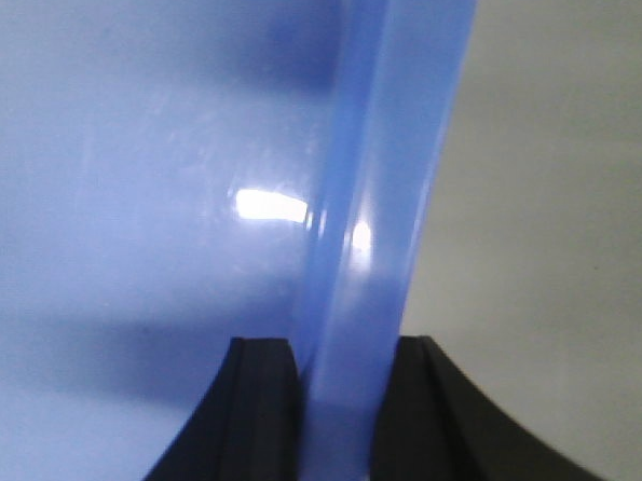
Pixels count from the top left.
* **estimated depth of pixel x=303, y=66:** 6 inches
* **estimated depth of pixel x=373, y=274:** 4 inches
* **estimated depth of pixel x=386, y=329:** 4 inches
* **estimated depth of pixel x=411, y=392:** 3 inches
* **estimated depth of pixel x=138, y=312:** 6 inches
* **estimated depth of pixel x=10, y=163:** 6 inches
